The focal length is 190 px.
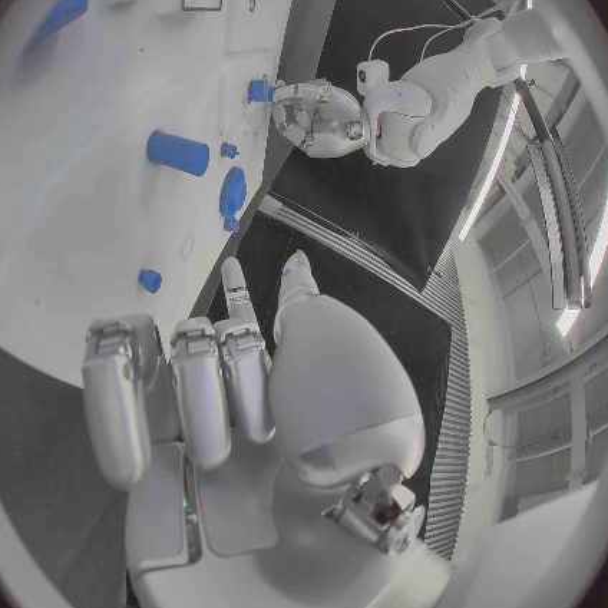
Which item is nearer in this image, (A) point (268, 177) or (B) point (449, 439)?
(A) point (268, 177)

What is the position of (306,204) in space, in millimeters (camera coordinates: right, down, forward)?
(17, -488, 1126)

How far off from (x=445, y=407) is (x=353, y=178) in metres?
1.377

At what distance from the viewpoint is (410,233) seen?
1132 mm

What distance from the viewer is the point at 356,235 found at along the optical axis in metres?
1.235

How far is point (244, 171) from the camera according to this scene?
27.9 centimetres

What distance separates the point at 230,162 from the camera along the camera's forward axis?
22.0 cm

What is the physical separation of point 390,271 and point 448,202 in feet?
1.813

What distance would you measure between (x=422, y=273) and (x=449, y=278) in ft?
2.080

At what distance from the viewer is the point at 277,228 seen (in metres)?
1.129

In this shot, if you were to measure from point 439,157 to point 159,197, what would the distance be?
4.085ft

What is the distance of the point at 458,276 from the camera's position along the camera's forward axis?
1.696 metres

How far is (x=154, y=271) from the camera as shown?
11.5 centimetres

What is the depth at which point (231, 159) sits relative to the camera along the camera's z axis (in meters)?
0.221

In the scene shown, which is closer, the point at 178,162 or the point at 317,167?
the point at 178,162

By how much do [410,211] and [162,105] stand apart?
1279 millimetres

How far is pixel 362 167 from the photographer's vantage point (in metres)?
0.965

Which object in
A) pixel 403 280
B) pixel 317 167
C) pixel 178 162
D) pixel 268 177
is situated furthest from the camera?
pixel 403 280

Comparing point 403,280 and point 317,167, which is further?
point 403,280

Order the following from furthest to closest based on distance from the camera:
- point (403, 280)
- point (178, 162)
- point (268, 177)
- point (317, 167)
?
point (403, 280) → point (317, 167) → point (268, 177) → point (178, 162)

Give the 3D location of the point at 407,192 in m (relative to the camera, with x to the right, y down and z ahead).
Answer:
(0.622, -0.519, 0.984)

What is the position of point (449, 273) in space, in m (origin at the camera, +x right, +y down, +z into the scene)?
(1.469, -0.236, 1.636)

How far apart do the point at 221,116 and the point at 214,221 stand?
0.375 feet
